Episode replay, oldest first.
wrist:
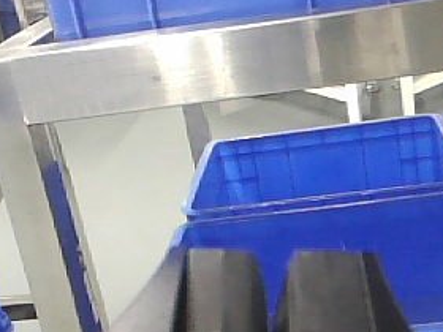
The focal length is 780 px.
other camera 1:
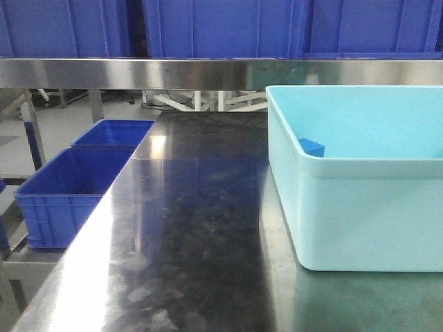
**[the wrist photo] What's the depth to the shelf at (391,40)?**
596 millimeters

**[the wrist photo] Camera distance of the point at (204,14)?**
660 millimeters

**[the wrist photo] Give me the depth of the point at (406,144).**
1372 millimeters

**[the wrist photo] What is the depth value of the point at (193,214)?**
1112 millimeters

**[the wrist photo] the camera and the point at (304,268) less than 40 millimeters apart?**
No

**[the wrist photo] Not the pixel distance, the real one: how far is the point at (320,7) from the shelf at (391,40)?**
73 millimeters

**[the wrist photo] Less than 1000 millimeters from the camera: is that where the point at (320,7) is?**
Yes

